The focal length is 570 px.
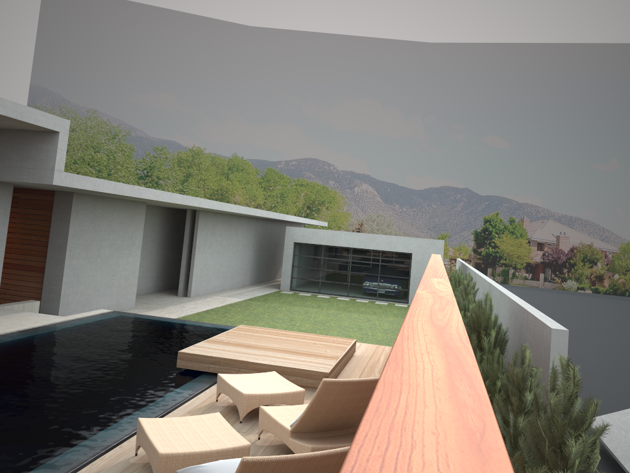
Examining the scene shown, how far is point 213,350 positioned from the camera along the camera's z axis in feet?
25.9

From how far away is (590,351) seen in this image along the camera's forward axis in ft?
63.6

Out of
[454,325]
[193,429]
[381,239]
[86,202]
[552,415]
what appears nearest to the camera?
[454,325]

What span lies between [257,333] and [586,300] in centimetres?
3888

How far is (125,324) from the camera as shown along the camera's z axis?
34.3 ft

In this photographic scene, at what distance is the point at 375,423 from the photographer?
64cm

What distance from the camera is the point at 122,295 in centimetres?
1539

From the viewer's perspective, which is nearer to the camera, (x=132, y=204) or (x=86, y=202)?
(x=86, y=202)

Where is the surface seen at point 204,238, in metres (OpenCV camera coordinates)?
(-3.91, 0.06, 20.30)

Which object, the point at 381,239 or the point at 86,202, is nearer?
the point at 86,202

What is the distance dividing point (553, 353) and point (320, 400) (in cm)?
327

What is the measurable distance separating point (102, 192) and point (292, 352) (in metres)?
5.67

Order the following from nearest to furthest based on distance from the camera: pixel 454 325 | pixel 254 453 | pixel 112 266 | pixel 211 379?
1. pixel 454 325
2. pixel 254 453
3. pixel 211 379
4. pixel 112 266

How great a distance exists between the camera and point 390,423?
2.10 ft

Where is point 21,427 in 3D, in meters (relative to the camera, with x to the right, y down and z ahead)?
(-2.60, 1.68, 5.27)

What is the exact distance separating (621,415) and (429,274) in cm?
811

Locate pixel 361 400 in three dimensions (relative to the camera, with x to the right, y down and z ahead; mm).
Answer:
(378, 1333, 4841)

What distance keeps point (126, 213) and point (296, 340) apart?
790 cm

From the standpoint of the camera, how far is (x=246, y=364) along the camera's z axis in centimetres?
743

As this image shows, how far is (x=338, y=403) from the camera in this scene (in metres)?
4.76

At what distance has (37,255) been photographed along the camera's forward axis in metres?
13.3

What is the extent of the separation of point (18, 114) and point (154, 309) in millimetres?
8527

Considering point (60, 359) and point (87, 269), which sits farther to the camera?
point (87, 269)
